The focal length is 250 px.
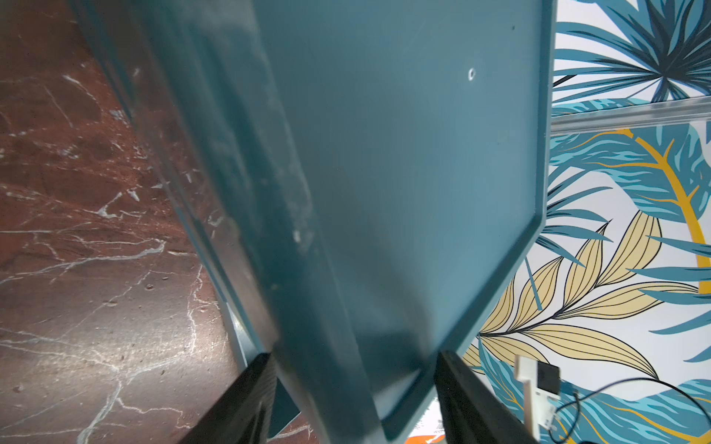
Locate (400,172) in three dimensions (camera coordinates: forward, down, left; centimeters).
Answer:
(8.1, -1.5, -1.5)

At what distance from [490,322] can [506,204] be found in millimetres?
667

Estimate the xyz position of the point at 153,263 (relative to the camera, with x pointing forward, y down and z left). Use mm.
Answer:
(217, 36, 175)

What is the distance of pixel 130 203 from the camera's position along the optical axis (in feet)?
0.660

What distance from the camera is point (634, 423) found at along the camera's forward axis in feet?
1.586

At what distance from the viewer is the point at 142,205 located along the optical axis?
0.206m

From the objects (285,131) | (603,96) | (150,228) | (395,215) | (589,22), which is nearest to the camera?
(285,131)

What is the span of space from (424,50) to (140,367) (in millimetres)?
309

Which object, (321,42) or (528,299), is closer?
(321,42)

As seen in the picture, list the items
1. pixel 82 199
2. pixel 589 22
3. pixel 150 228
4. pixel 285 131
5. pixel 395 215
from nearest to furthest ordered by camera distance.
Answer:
pixel 285 131
pixel 395 215
pixel 82 199
pixel 150 228
pixel 589 22

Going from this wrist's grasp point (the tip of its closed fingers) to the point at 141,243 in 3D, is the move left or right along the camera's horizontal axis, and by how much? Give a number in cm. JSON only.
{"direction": "left", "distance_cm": 17.9}

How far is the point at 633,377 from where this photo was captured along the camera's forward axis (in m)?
0.494

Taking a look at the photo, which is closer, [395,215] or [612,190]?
[395,215]

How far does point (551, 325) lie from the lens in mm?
593

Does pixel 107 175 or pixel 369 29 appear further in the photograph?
pixel 107 175

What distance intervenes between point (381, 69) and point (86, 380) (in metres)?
0.304

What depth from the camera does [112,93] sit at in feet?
0.606

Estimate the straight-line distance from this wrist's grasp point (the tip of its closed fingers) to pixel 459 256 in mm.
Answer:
63

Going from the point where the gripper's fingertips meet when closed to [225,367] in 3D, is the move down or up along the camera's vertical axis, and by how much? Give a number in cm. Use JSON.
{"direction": "down", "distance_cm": 9.9}

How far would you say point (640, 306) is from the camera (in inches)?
19.84

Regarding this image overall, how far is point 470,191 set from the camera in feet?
0.373

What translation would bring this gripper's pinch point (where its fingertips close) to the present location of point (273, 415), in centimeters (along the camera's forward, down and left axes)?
(15.8, 13.7, 8.2)

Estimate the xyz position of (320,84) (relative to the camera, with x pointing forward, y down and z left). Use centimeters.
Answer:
(5.8, -2.9, 0.8)

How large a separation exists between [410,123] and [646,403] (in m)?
0.767

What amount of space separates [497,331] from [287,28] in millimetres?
797

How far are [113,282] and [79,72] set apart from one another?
0.148 meters

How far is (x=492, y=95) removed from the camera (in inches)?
4.51
